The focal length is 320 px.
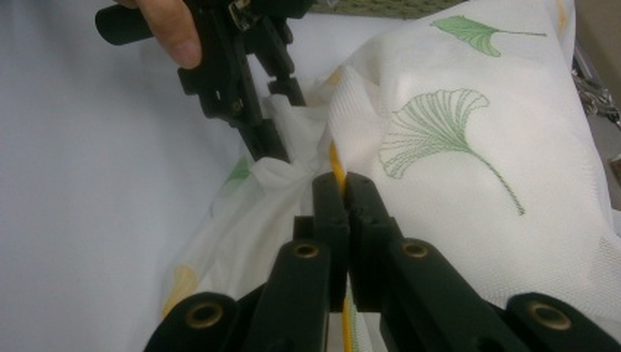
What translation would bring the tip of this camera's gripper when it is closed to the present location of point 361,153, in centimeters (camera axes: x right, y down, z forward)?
(1.5, -1.7, 3.8)

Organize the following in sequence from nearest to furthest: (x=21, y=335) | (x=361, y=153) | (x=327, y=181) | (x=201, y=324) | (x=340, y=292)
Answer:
1. (x=201, y=324)
2. (x=340, y=292)
3. (x=327, y=181)
4. (x=361, y=153)
5. (x=21, y=335)

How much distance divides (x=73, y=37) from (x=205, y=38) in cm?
14.7

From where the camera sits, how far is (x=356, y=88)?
0.529 feet

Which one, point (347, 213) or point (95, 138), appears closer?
point (347, 213)

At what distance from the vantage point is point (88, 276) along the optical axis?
0.620 feet

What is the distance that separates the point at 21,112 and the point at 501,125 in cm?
29.5

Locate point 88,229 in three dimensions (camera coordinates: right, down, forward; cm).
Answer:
(-13.7, 3.3, 19.6)

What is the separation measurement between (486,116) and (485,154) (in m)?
0.023

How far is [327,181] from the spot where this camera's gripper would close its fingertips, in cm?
0.6

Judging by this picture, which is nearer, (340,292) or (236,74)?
(340,292)

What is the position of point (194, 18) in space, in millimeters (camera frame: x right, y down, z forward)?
(-56, -76, 152)

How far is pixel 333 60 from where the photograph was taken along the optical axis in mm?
320

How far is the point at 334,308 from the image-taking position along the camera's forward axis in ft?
0.253

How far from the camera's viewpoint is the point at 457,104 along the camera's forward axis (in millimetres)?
177

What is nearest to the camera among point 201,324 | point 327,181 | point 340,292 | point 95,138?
point 201,324

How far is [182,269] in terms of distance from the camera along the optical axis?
0.205 m

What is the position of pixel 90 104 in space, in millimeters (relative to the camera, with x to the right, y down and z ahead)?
(-153, -50, 220)

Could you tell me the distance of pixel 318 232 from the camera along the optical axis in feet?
0.259

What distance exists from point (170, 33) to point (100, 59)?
0.129 meters

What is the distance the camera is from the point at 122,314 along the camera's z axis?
0.618 ft

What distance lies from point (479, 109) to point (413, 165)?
0.053m

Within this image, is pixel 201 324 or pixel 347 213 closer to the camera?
pixel 201 324

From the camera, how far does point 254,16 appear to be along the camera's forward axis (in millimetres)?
171

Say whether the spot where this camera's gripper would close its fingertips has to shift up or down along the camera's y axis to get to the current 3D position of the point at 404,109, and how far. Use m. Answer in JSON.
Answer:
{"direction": "up", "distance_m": 0.043}

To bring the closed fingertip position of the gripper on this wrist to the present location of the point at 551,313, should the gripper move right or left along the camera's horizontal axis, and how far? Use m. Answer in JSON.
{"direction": "right", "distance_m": 0.034}

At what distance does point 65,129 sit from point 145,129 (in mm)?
48
